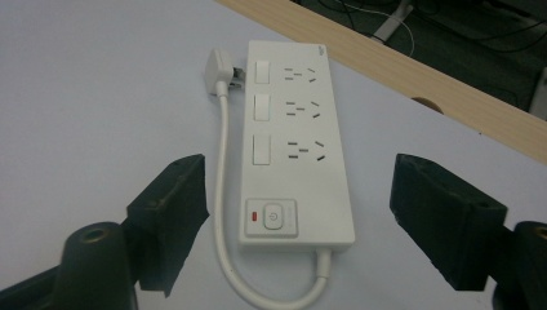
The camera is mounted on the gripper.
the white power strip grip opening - 8 cm.
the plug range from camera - 26 cm.
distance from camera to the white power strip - 24 cm.
